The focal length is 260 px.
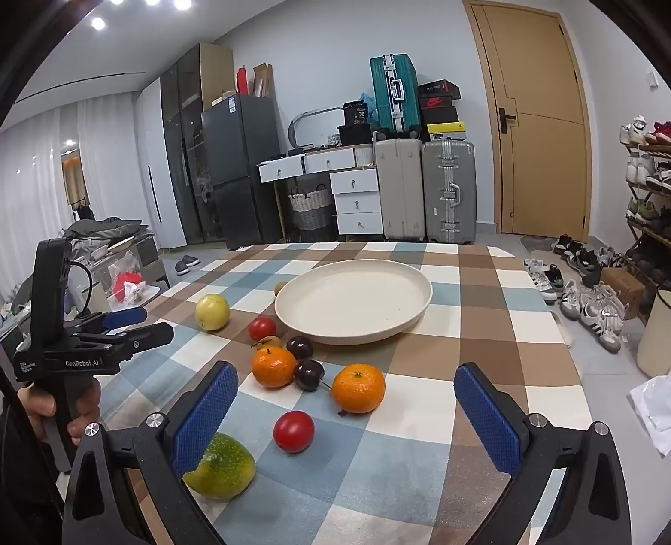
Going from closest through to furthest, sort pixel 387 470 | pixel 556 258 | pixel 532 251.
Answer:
pixel 387 470 < pixel 556 258 < pixel 532 251

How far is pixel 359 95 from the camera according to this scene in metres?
1.792

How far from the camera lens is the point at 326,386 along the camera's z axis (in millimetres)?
218

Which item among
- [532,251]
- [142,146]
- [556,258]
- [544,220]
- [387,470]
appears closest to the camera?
[387,470]

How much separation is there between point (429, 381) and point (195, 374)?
0.244 meters

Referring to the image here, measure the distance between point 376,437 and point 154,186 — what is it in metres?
3.742

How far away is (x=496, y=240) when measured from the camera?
176.4 centimetres

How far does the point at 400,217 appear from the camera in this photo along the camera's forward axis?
177.0 centimetres

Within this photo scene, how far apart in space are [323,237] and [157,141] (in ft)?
8.179

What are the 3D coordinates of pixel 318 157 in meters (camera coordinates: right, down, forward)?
(-0.126, -0.838, 1.787)

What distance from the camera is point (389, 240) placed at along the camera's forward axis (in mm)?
1887

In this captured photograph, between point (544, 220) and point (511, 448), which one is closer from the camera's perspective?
point (511, 448)

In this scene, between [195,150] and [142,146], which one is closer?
[195,150]

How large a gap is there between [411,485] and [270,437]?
11.1 cm

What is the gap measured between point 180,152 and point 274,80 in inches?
50.45

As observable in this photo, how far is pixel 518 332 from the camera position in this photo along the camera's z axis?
9.21 inches

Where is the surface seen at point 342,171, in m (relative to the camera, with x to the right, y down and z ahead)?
(0.048, -0.725, 1.794)

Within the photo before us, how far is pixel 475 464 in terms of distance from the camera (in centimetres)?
12.1

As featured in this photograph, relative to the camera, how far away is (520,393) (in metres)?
0.164

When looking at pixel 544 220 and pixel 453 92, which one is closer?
pixel 453 92

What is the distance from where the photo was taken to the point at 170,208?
108.93 inches

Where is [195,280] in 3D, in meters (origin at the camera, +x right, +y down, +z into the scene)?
(-0.322, 0.012, 0.543)

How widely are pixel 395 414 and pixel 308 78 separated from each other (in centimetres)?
251.7
